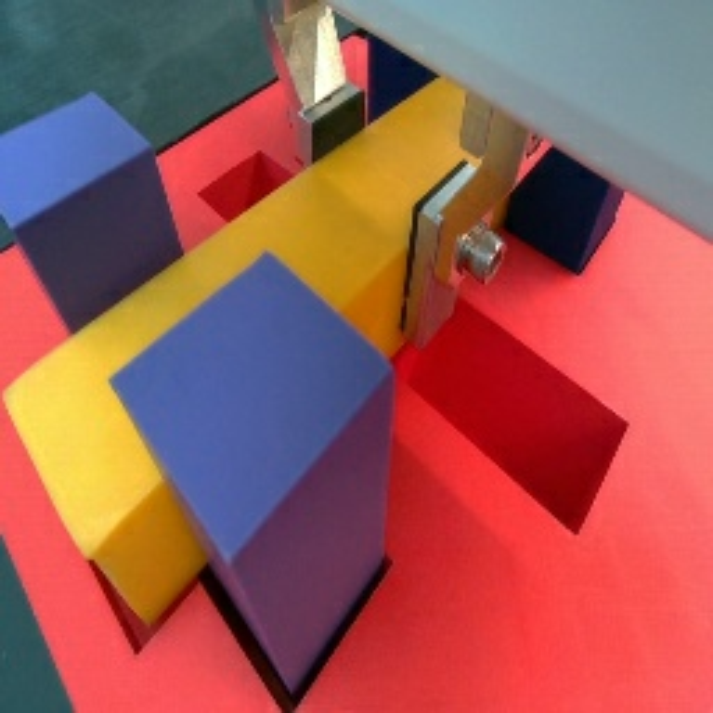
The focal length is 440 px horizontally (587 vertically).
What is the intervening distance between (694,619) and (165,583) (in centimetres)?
11.8

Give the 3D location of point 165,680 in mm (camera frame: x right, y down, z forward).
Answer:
(-39, 52, 93)

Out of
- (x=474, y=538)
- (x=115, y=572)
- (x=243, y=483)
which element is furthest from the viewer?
(x=474, y=538)

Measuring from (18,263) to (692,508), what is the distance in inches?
8.89

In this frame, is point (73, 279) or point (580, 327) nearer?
point (73, 279)

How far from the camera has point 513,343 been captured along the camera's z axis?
0.462 ft

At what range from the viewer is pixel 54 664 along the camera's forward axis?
146mm

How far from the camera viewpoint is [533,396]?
0.14 metres

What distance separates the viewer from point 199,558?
0.329 feet

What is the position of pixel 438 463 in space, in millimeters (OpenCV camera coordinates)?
(25, 21, 118)

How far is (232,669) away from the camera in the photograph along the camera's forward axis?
0.09 meters

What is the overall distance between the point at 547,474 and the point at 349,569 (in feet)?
0.32

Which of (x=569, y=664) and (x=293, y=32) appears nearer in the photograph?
(x=569, y=664)

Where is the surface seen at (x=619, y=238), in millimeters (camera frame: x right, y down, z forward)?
(102, -34, 162)

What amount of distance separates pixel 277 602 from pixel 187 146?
180 mm

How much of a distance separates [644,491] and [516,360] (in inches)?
1.78

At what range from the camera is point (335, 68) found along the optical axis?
130mm

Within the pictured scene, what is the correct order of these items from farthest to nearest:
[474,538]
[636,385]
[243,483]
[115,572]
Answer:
[636,385] > [474,538] > [115,572] > [243,483]

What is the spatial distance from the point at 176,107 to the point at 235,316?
27.8cm

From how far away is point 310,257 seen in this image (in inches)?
4.35

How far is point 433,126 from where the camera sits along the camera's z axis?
0.465 ft

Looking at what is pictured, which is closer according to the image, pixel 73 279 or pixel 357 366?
pixel 357 366

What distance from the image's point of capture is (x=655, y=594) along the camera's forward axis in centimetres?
10.0
